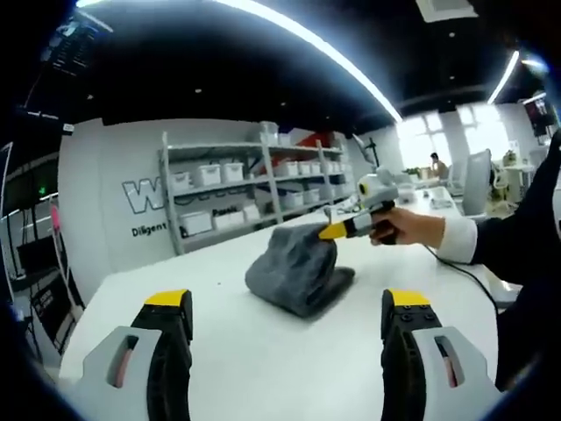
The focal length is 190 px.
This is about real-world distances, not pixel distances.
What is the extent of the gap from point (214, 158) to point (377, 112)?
4498 millimetres

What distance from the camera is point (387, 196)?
0.305m

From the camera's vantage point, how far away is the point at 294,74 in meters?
2.432

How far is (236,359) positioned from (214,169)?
87.61 inches

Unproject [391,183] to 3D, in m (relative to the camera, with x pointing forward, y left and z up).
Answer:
(0.308, -0.203, 0.049)

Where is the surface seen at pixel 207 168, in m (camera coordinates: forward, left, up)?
(2.067, 0.919, 0.488)

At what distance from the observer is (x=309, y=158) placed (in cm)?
432.4

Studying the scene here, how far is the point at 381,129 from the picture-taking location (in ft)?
16.728

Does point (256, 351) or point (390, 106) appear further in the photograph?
point (390, 106)

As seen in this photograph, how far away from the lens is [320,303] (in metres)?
0.294

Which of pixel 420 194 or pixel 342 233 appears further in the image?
pixel 420 194

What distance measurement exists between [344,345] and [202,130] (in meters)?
3.300

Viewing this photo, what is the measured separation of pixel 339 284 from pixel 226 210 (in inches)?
109.77

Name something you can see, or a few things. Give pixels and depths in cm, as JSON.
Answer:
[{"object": "white table", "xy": [263, 351], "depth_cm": 19.6}, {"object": "folded grey towel", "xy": [294, 272], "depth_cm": 30.1}]

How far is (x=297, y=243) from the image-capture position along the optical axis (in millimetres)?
330

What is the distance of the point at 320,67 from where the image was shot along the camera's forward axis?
2.351 metres

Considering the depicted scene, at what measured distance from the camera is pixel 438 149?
3864 millimetres

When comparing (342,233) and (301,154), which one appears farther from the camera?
(301,154)
